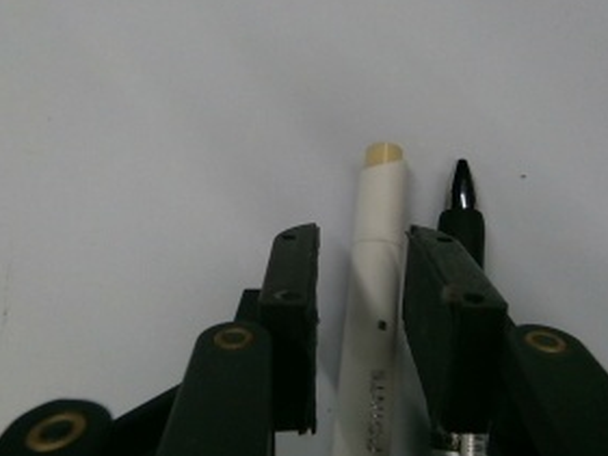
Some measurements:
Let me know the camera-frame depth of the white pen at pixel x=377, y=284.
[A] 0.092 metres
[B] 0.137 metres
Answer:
A
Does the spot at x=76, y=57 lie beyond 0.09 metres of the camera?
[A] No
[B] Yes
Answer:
B
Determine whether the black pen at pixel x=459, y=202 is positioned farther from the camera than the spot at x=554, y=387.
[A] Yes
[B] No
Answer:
A
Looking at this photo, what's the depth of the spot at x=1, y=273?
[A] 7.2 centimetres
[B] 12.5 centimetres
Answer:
B
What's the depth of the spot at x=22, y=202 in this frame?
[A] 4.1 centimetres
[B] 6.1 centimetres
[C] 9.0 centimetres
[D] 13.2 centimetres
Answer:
D
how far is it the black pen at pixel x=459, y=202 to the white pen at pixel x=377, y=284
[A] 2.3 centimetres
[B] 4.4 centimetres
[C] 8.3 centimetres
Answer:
B
